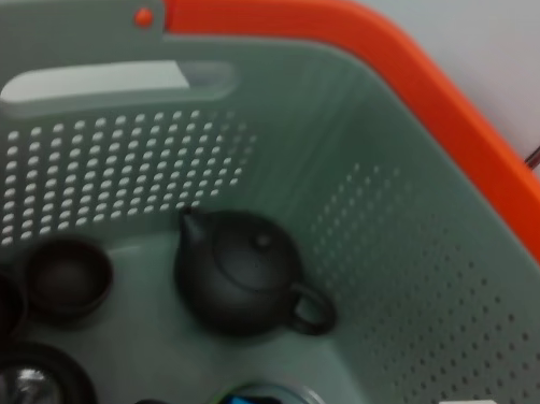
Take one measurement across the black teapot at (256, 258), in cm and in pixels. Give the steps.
True size: about 7.2 cm
Endpoints: (253, 334), (258, 216)
Size in pixels = sqrt((258 - 253)^2 + (334 - 216)^2) = 118 px
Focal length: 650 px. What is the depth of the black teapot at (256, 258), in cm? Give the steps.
Depth = focal length * true size / size in pixels = 650 * 7.2 / 118 = 39.7 cm
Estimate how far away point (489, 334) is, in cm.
32.2
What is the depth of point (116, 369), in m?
0.368
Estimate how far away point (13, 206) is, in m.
0.340
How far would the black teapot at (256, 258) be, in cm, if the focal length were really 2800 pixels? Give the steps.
Depth = focal length * true size / size in pixels = 2800 * 7.2 / 118 = 170.8 cm
